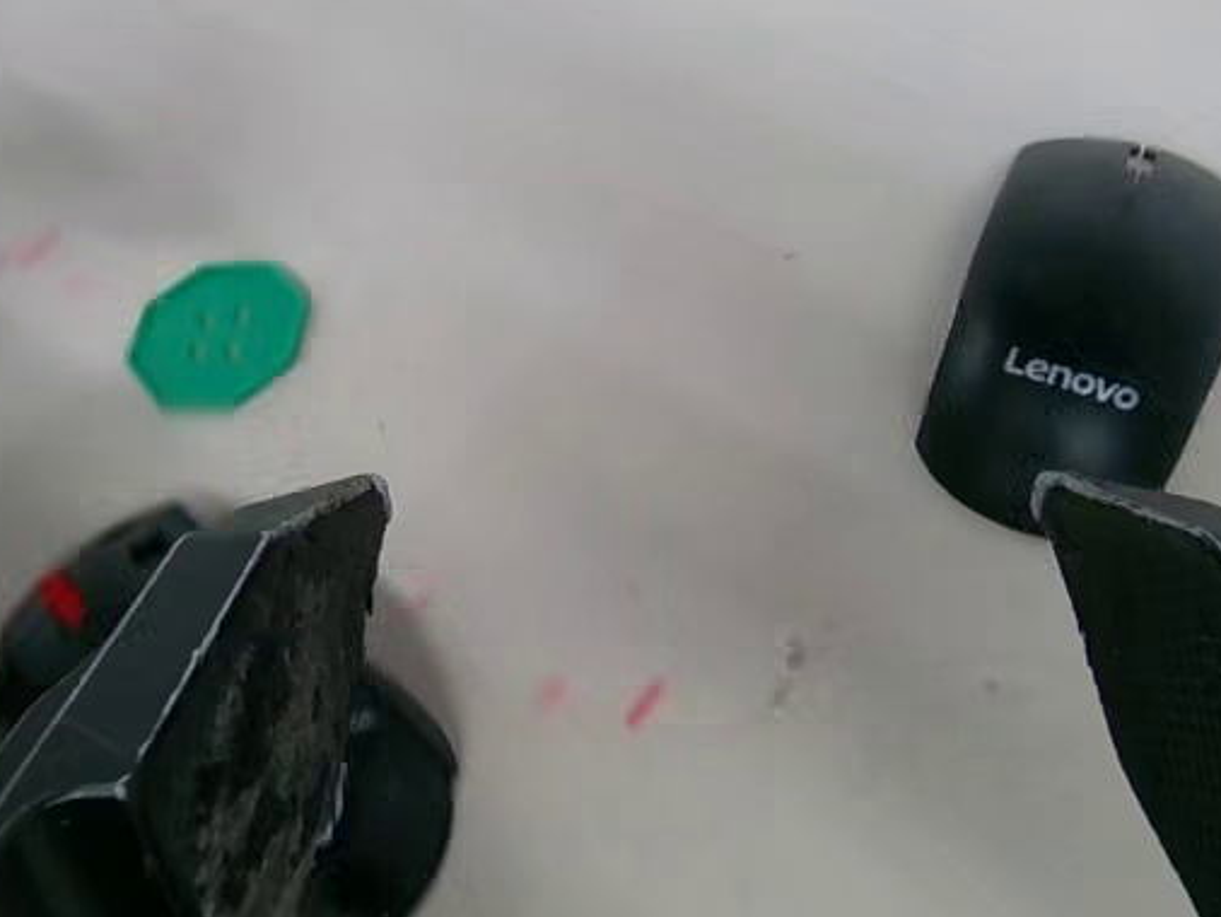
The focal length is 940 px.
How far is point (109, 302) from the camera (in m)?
0.254
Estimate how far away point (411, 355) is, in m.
0.233
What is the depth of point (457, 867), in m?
0.175
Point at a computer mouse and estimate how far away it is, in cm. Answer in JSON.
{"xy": [1082, 331], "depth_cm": 18.6}
